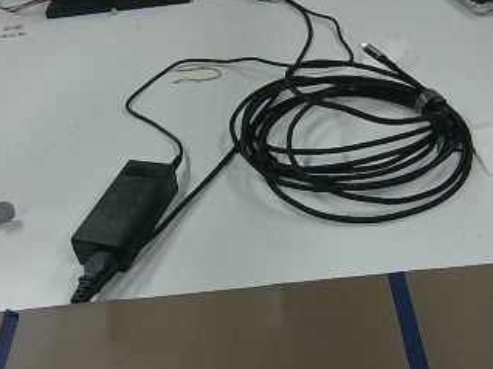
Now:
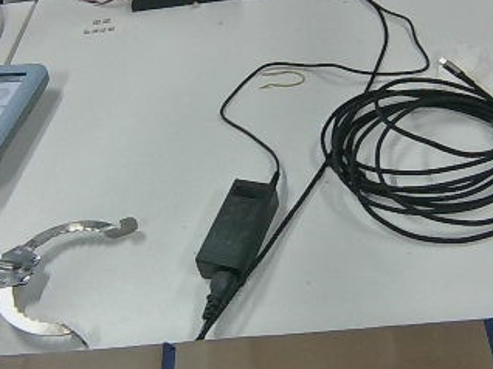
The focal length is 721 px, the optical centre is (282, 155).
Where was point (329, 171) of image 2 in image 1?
[238, 157]
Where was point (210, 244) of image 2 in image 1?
[90, 223]
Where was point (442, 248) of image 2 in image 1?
[357, 228]
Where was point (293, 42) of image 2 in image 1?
[212, 42]
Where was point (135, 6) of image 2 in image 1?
[50, 14]
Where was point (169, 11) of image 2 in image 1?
[85, 18]
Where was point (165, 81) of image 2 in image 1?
[70, 78]
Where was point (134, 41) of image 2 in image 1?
[43, 43]
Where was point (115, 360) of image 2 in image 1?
out of view
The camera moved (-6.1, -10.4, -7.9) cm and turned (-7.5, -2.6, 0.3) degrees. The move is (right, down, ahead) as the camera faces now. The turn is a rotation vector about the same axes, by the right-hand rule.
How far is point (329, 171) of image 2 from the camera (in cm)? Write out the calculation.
Same point in image 1: (238, 157)
Lens distortion: small
Corrected for the turn = (238, 157) rotated by (7.5, 2.6, -0.3) degrees = (270, 62)
Disparity in y = 62 - 171 = -109 px
Pixels from centre = 62 - 155 = -93 px
Depth = (focal length * move down - pixels from centre * move ahead) / disparity = (721 * (-10.4) - (-93) * (-7.9)) / (-109) = (-7498.4 - 734.7) / (-109) = -8233.1 / (-109) = 75.5 cm
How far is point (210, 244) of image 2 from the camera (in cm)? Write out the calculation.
Same point in image 1: (90, 223)
Lens distortion: small
Corrected for the turn = (90, 223) rotated by (7.5, 2.6, -0.3) degrees = (125, 129)
Disparity in y = 129 - 244 = -115 px
Pixels from centre = 129 - 155 = -26 px
Depth = (focal length * move down - pixels from centre * move ahead) / disparity = (721 * (-10.4) - (-26) * (-7.9)) / (-115) = (-7498.4 - 205.4) / (-115) = -7703.8 / (-115) = 67.0 cm
